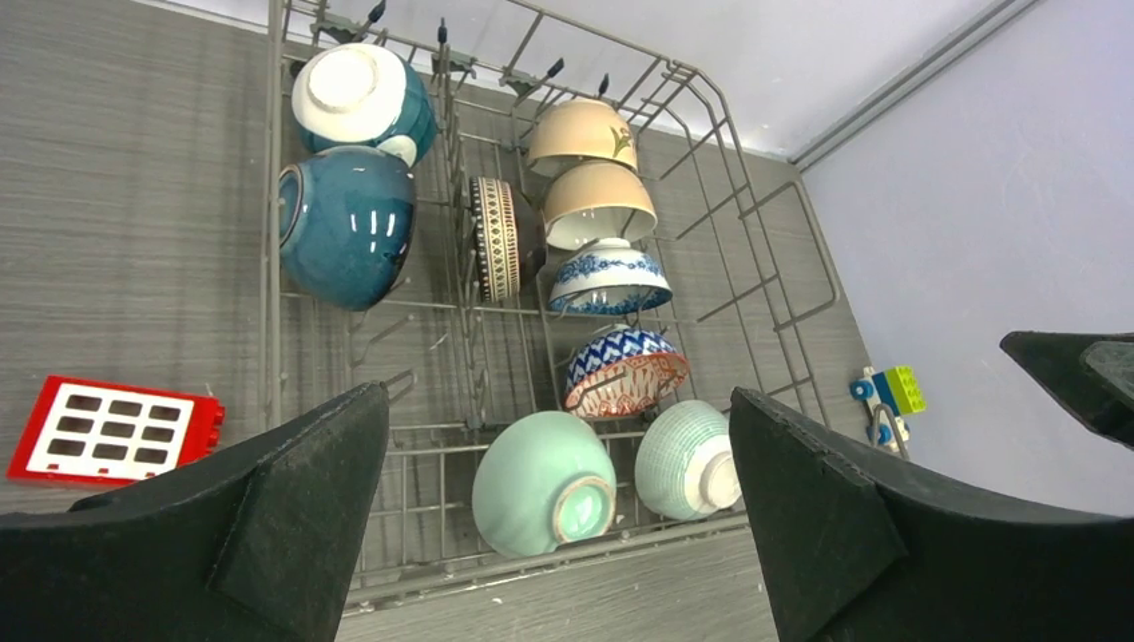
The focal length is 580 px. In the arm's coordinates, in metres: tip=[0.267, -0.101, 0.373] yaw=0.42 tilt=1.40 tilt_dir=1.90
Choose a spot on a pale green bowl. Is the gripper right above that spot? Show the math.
Pale green bowl: pixel (544, 474)
Where the gripper would land: (326, 555)
Error right in the picture ≈ 0.121 m
Error up in the picture ≈ 0.051 m
Picture right, in the arm's axes = (cos(yaw), sin(yaw)) = (cos(0.42), sin(0.42)) = (0.913, 0.408)
Picture up, in the arm's axes = (-sin(yaw), cos(yaw)) = (-0.408, 0.913)
Move = error right * picture right + error up * picture up = 0.121 * (0.913, 0.408) + 0.051 * (-0.408, 0.913) = (0.090, 0.096) m
Target = tip + move = (0.267, -0.101) + (0.090, 0.096) = (0.357, -0.005) m
Length of the move = sqrt(0.090^2 + 0.096^2) = 0.132 m
Lined up (within 0.02 m)? 0.132 >= 0.02, so no
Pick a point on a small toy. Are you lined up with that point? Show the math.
Small toy: pixel (111, 434)
Where the gripper would land: (326, 555)
Error right in the picture ≈ -0.148 m
Error up in the picture ≈ 0.058 m
Picture right, in the arm's axes = (cos(yaw), sin(yaw)) = (cos(0.42), sin(0.42)) = (0.913, 0.408)
Picture up, in the arm's axes = (-sin(yaw), cos(yaw)) = (-0.408, 0.913)
Move = error right * picture right + error up * picture up = -0.148 * (0.913, 0.408) + 0.058 * (-0.408, 0.913) = (-0.159, -0.007) m
Target = tip + move = (0.267, -0.101) + (-0.159, -0.007) = (0.108, -0.108) m
Length of the move = sqrt((-0.159)^2 + (-0.007)^2) = 0.159 m
Lined up (within 0.02 m)? 0.159 >= 0.02, so no
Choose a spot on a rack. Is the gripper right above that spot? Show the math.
Rack: pixel (466, 355)
Where the gripper would land: (326, 555)
Error right in the picture ≈ 0.075 m
Error up in the picture ≈ 0.159 m
Picture right, in the arm's axes = (cos(yaw), sin(yaw)) = (cos(0.42), sin(0.42)) = (0.913, 0.408)
Picture up, in the arm's axes = (-sin(yaw), cos(yaw)) = (-0.408, 0.913)
Move = error right * picture right + error up * picture up = 0.075 * (0.913, 0.408) + 0.159 * (-0.408, 0.913) = (0.004, 0.176) m
Target = tip + move = (0.267, -0.101) + (0.004, 0.176) = (0.271, 0.075) m
Length of the move = sqrt(0.004^2 + 0.176^2) = 0.176 m
Lined up (within 0.02 m)? 0.176 >= 0.02, so no
